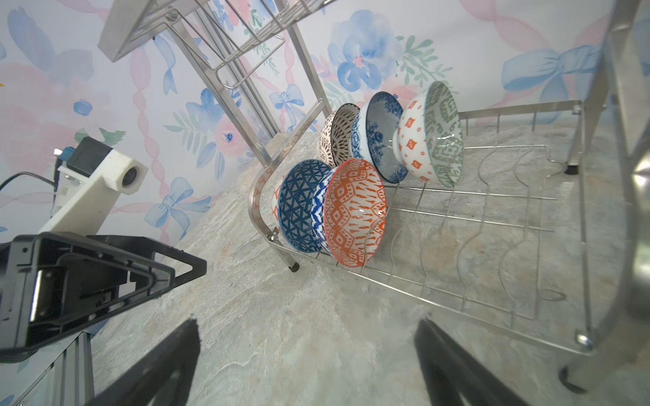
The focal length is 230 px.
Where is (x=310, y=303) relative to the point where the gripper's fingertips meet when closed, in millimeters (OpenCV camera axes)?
(-1, 84, 233)

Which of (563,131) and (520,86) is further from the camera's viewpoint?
(520,86)

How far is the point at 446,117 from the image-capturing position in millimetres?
312

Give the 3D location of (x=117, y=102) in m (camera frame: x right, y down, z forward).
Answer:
(-0.435, -0.213, 0.514)

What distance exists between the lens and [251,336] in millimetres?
336

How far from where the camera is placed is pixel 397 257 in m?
0.32

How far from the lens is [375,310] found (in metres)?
0.28

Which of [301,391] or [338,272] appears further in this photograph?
[338,272]

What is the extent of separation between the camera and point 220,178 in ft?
2.36

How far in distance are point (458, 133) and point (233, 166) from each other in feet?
2.06

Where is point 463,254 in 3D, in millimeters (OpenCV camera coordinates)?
(189, 59, 280)

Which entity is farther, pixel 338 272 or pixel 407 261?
pixel 338 272

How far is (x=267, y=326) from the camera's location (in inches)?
13.19

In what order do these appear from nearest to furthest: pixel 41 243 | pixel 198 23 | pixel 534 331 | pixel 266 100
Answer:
1. pixel 41 243
2. pixel 534 331
3. pixel 198 23
4. pixel 266 100

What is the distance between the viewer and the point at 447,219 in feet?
1.04

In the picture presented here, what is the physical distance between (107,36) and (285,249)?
0.27 meters

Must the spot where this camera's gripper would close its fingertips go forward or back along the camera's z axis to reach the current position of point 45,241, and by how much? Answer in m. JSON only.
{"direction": "forward", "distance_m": 0.046}

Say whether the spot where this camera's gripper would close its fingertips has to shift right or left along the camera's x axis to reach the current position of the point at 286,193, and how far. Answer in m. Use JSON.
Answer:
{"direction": "left", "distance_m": 0.030}

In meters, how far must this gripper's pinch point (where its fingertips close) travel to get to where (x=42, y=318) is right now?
0.17

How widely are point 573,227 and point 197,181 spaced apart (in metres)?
0.76

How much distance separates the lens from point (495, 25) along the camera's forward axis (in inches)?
12.43

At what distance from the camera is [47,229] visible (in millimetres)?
167

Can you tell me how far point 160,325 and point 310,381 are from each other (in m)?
0.34

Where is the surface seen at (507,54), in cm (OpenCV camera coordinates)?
(28.5, -20.0, 32.8)

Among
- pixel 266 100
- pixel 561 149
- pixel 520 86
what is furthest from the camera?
pixel 266 100

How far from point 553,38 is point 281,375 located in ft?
1.73

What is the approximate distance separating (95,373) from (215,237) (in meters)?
0.31
